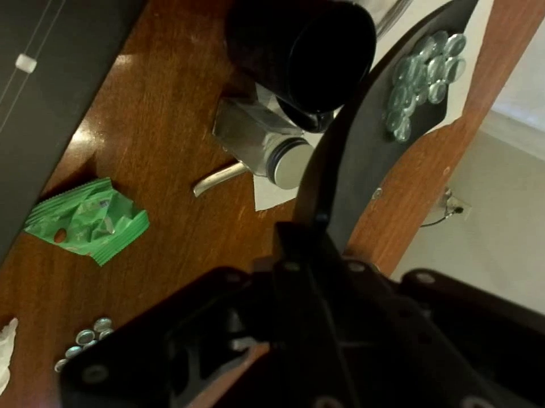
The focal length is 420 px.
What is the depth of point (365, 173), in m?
0.172
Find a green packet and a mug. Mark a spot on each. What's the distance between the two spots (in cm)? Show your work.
Green packet: at (88, 220), depth ~ 36.3 cm
Mug: at (294, 35), depth ~ 28.1 cm
Difference across the image ~ 20.9 cm
Depth difference = 36.3 - 28.1 = 8.2 cm
Total distance = sqrt(difference across the image**2 + depth difference**2) = sqrt(20.9**2 + 8.2**2) = 22.5 cm
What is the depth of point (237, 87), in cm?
39.0
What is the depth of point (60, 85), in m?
0.252
